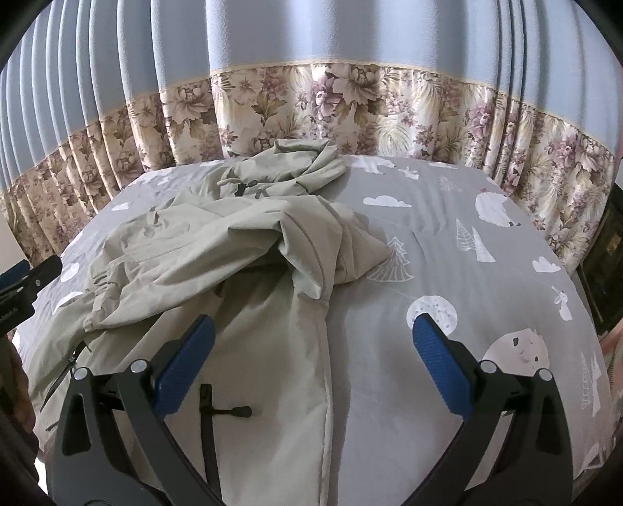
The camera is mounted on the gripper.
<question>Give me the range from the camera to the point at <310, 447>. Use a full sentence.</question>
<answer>The point at <310, 447> lies at roughly 0.131 metres from the camera.</answer>
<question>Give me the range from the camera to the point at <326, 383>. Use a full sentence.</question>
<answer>The point at <326, 383> lies at roughly 0.165 metres from the camera.</answer>
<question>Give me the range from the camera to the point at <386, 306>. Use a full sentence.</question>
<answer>The point at <386, 306> lies at roughly 0.233 metres from the camera.</answer>
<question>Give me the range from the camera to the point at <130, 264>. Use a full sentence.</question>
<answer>The point at <130, 264> lies at roughly 0.238 metres from the camera.</answer>
